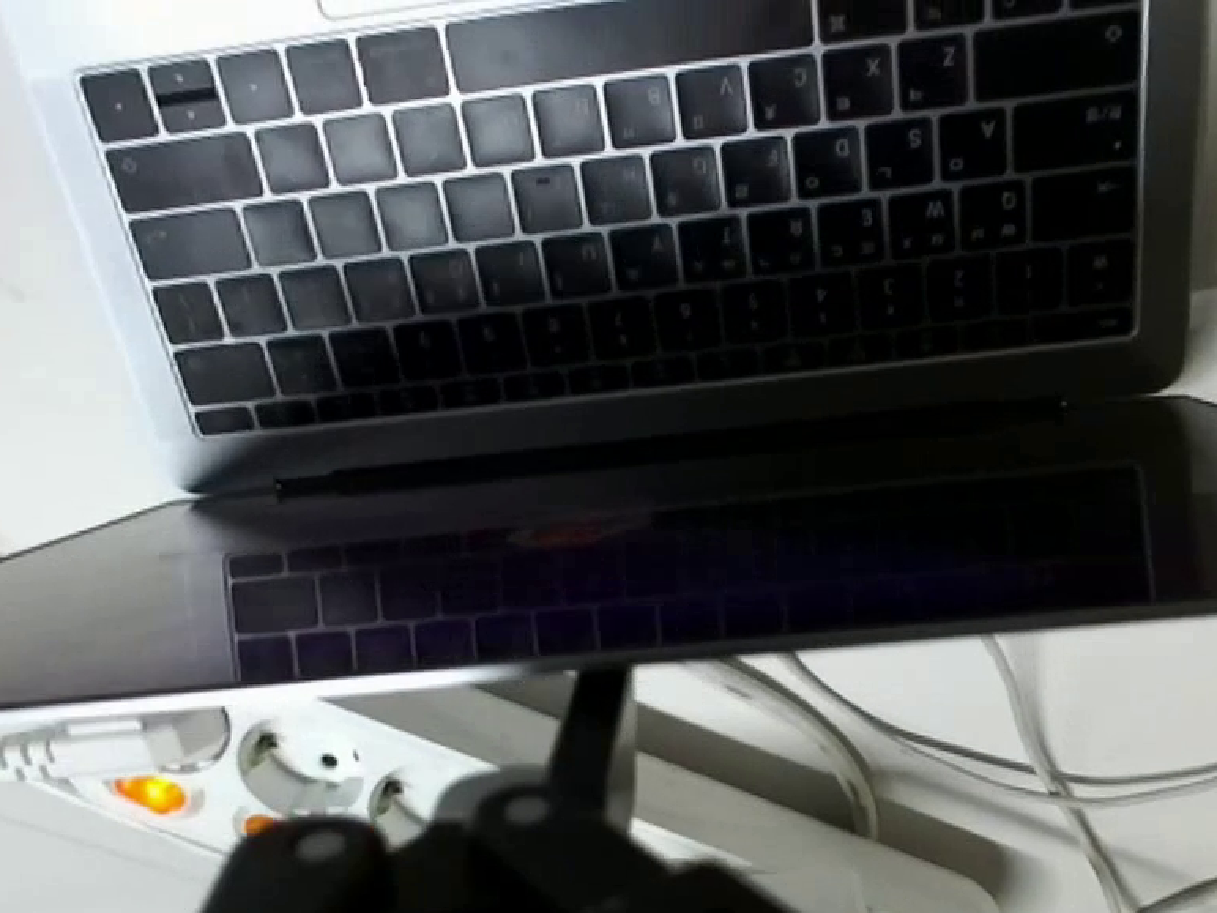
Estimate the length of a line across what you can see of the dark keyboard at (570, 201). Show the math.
Actual span ≈ 28.0 cm
Edges: (134, 250), (1138, 139)
Apparent span = √((1138 − 134)² + (250 − 139)²) = 1010 px
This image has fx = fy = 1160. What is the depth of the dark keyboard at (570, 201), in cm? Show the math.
Depth = focal length × actual span ÷ apparent span = 1160 × 28.0 ÷ 1010 = 32.2 cm
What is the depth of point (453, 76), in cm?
30.7
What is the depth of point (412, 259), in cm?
32.8
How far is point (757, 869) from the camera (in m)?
0.365
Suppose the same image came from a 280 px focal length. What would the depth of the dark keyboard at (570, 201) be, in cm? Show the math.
Depth = focal length × actual span ÷ apparent span = 280 × 28.0 ÷ 1010 = 7.8 cm
